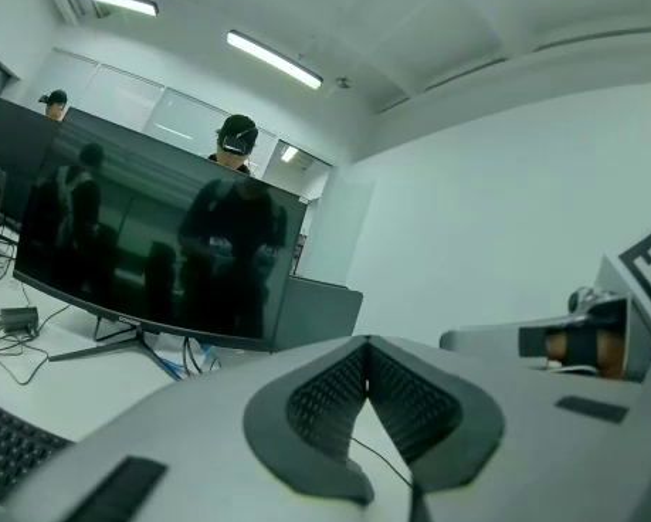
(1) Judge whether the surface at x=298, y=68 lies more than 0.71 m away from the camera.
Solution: Yes
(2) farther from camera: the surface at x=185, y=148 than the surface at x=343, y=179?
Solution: No
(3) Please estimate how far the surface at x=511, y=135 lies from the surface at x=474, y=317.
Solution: Approximately 1.32 m
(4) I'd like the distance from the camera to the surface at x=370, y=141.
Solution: Approximately 3.07 m
